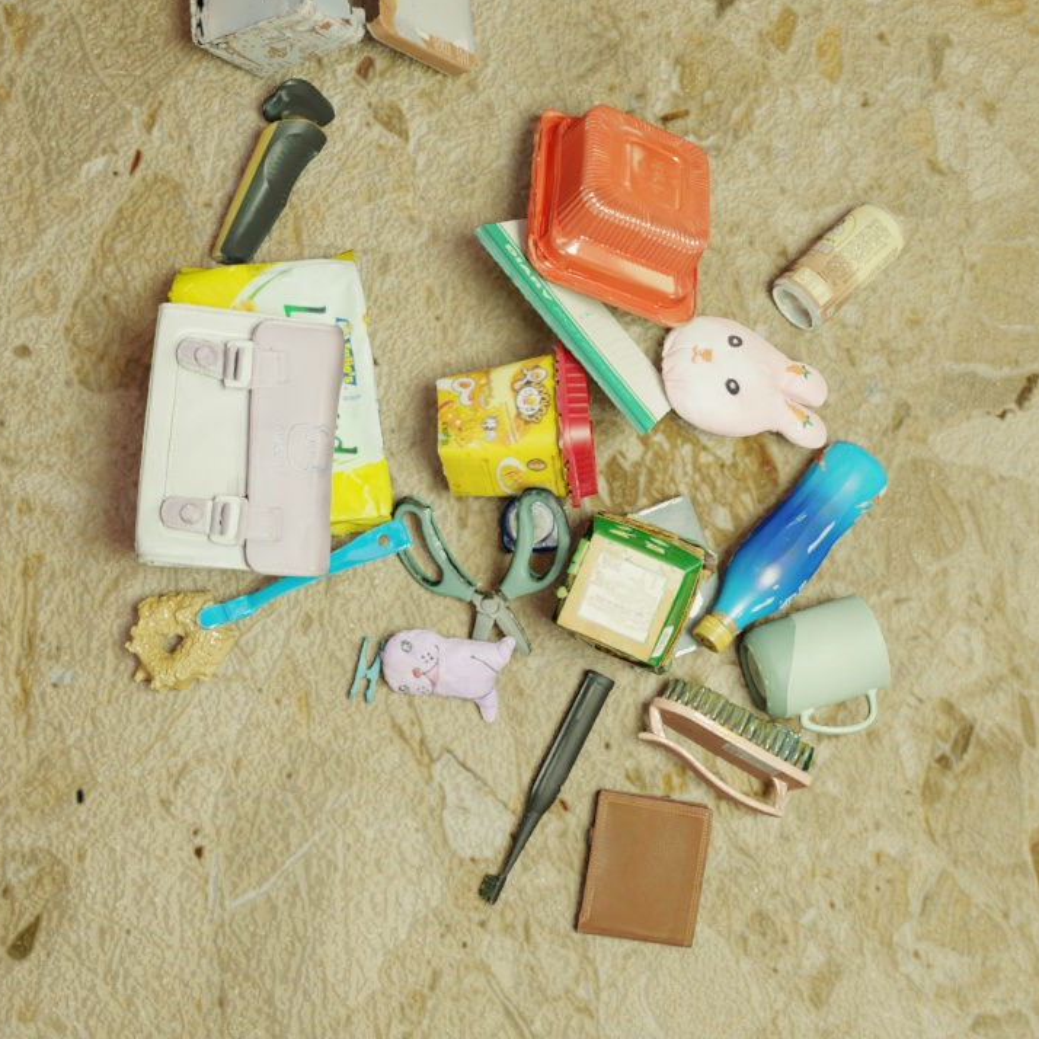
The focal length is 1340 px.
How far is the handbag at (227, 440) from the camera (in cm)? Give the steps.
Endpoints: (239, 312), (239, 570)
Physical span: about 19.7 cm
Span in the image = 570 - 312 = 258 px
Depth = focal length * physical span / span in the image = 1340 * 19.7 / 258 = 102.3 cm
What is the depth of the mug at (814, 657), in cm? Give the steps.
Endpoints: (739, 663), (890, 664)
Physical span: about 12.8 cm
Span in the image = sqrt((890 - 739)^2 + (664 - 663)^2) = 151 px
Depth = focal length * physical span / span in the image = 1340 * 12.8 / 151 = 113.6 cm
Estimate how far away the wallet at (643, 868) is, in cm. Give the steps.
Endpoints: (656, 796), (632, 940)
Physical span: about 12.3 cm
Span in the image = sqrt((656 - 632)^2 + (940 - 796)^2) = 146 px
Depth = focal length * physical span / span in the image = 1340 * 12.3 / 146 = 112.9 cm
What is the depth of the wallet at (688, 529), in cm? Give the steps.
Endpoints: (651, 505), (698, 649)
Physical span: about 13.0 cm
Span in the image = sqrt((698 - 651)^2 + (649 - 505)^2) = 151 px
Depth = focal length * physical span / span in the image = 1340 * 13.0 / 151 = 115.4 cm
